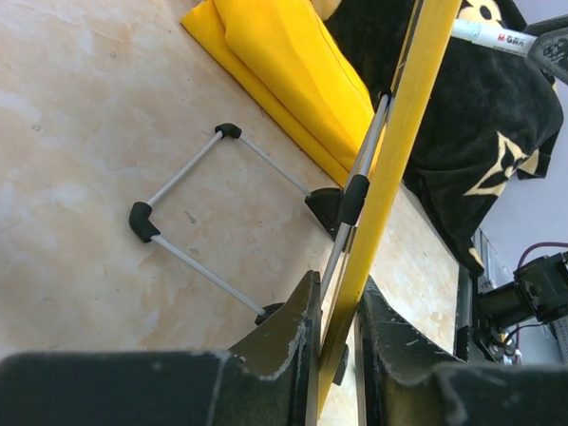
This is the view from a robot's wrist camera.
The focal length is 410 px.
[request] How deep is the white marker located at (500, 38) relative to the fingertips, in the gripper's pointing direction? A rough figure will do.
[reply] 0.13 m
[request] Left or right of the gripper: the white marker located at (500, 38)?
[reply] right
